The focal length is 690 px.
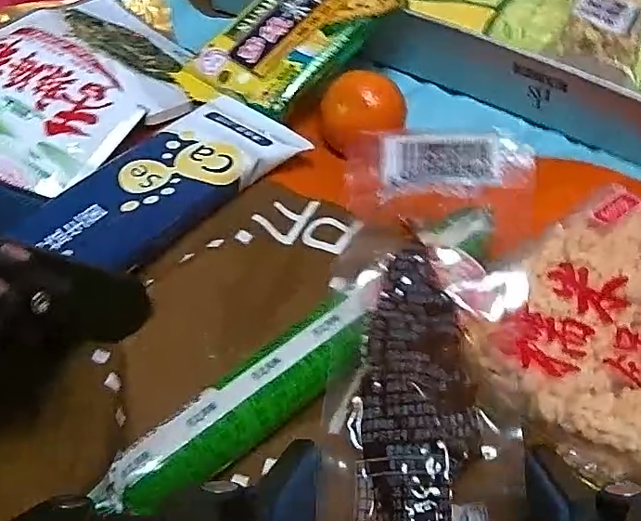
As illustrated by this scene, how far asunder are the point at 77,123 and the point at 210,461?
131 millimetres

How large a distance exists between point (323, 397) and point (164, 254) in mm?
67

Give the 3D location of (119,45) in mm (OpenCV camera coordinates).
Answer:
(-88, -92, 280)

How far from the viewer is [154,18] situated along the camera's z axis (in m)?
0.329

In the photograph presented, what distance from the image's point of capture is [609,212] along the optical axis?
20.7 centimetres

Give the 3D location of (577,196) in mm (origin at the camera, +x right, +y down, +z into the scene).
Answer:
(93, -24, 240)

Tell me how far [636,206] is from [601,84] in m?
0.064

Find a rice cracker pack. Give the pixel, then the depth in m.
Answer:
(628, 341), 0.166 m

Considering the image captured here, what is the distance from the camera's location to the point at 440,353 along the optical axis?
0.451ft

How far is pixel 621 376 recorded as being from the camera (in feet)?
0.517

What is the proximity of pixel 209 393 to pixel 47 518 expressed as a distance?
8.1 cm

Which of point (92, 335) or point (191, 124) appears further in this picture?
point (191, 124)

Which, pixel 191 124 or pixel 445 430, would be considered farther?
pixel 191 124

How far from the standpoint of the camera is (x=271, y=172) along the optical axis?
237mm

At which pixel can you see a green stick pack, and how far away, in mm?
(248,415), 161 mm

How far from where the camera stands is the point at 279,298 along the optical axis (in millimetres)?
197

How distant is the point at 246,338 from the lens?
0.187 meters

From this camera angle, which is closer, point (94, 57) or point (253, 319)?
point (253, 319)

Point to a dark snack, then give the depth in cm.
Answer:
(419, 397), 13.3 cm

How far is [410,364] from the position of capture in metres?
0.137
